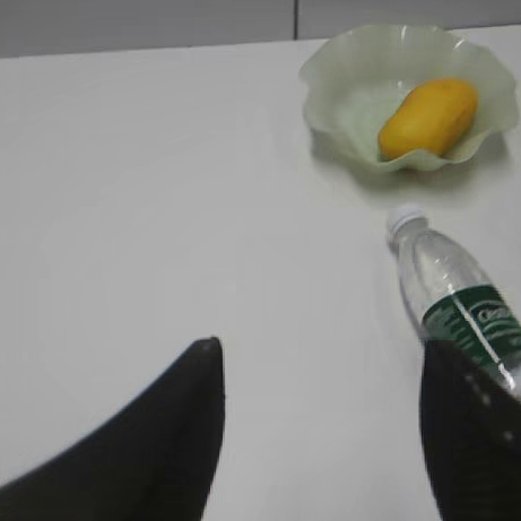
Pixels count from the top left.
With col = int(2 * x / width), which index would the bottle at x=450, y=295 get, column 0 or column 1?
column 1
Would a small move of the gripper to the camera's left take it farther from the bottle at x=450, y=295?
yes
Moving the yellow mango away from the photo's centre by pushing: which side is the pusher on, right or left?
left
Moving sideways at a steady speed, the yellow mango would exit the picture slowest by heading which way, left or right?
left
